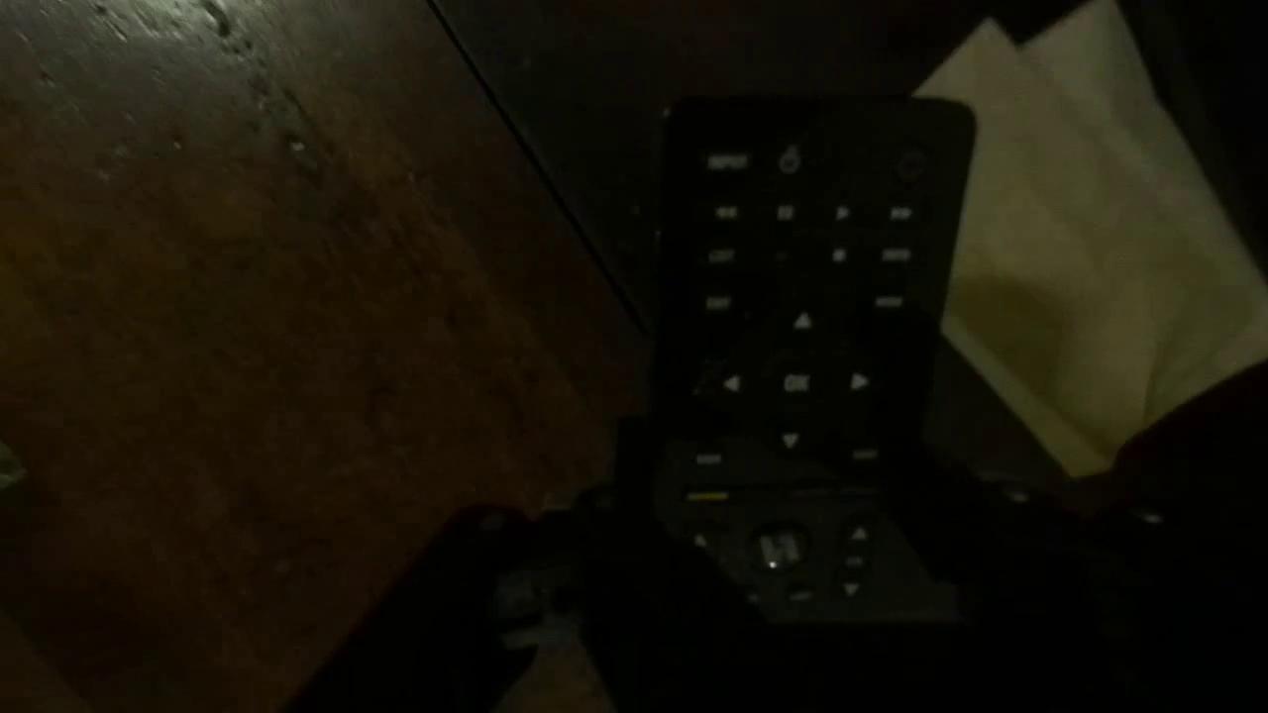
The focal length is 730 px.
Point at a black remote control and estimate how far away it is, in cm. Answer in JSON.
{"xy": [812, 199], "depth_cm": 14.2}
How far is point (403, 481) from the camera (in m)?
0.31
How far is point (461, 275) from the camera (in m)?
0.29
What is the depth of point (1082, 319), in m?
0.28
